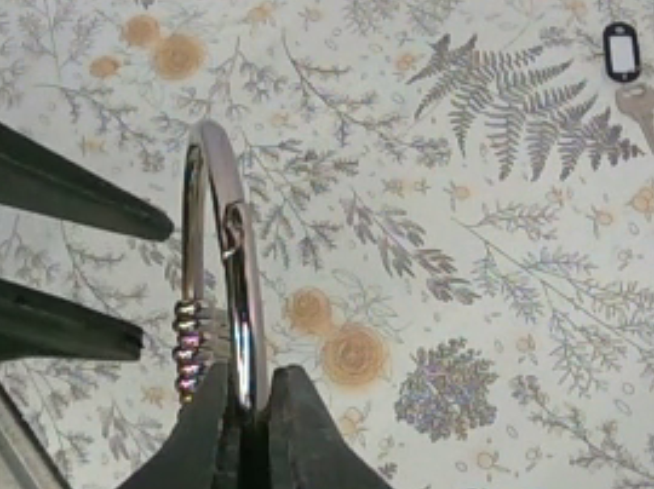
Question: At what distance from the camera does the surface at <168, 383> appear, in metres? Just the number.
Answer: 0.580

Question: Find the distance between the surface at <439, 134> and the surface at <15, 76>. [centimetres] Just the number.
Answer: 31.7

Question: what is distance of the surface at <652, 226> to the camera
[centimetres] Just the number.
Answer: 58.8

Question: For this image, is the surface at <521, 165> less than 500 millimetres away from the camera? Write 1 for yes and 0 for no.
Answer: 0

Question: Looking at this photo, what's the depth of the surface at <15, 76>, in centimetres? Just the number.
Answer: 69.7

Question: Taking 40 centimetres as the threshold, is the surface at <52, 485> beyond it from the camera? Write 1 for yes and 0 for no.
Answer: 1

